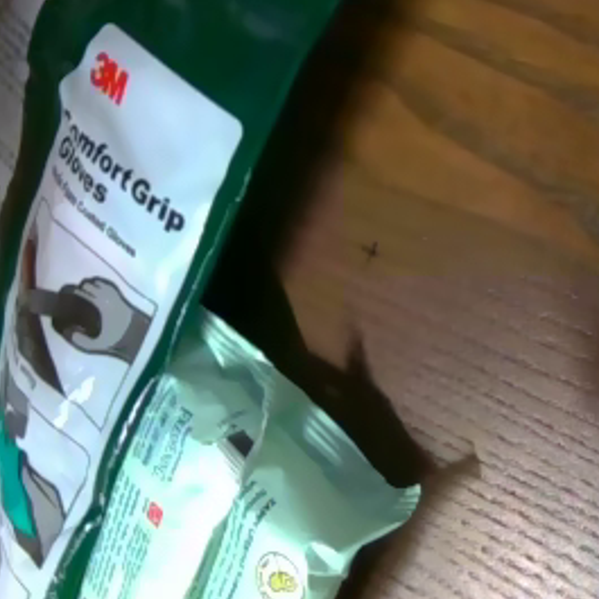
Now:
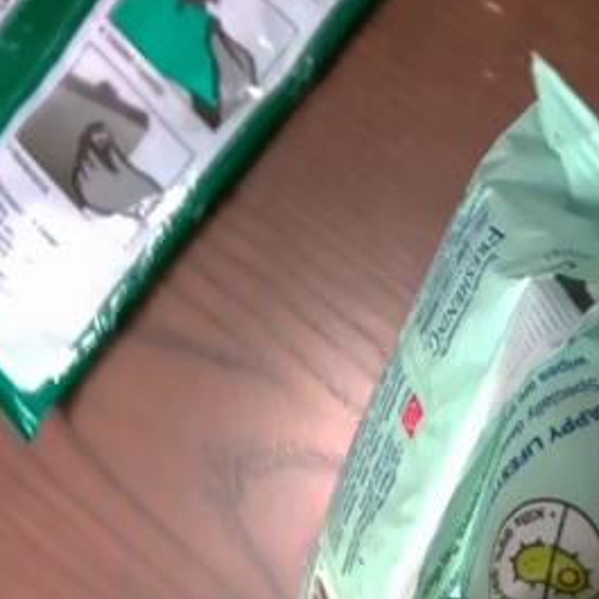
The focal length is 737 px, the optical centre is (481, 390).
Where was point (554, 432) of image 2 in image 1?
moved
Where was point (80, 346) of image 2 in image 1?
out of view
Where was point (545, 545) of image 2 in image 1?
moved
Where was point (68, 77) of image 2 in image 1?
out of view
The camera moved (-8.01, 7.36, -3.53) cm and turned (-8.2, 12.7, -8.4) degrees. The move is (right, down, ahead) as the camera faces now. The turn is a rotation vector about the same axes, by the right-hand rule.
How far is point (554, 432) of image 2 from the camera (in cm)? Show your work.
In image 1: it moved, so can't triangulate
Depth by eye ~ 7.7 cm
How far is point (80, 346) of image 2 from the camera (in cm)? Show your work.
In image 1: out of view, so can't triangulate
Depth by eye ~ 23.4 cm
